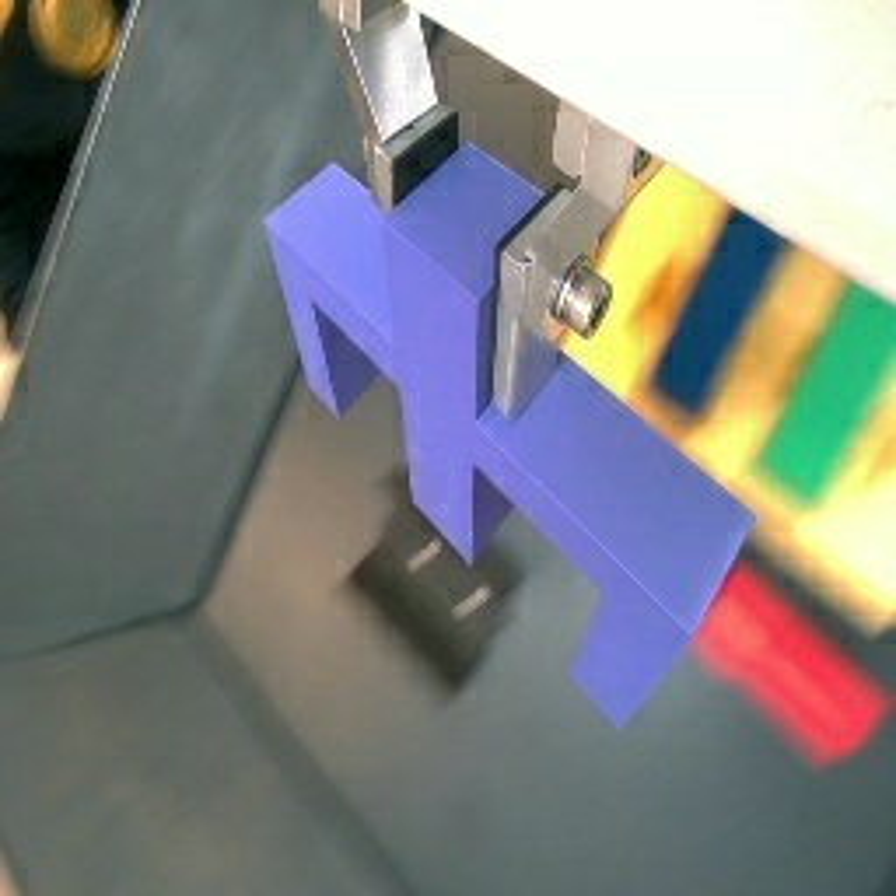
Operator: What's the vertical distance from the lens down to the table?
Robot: approximately 43.6 centimeters
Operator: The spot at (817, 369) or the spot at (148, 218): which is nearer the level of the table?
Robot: the spot at (817, 369)
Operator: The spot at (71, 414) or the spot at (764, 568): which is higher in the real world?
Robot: the spot at (71, 414)
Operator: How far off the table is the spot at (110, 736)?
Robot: approximately 7.9 centimeters
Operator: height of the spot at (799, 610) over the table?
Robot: approximately 0.0 centimeters
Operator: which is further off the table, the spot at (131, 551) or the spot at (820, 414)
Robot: the spot at (820, 414)
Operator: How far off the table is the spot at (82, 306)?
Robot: approximately 13.2 centimeters
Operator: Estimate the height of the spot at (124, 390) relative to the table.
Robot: approximately 9.4 centimeters
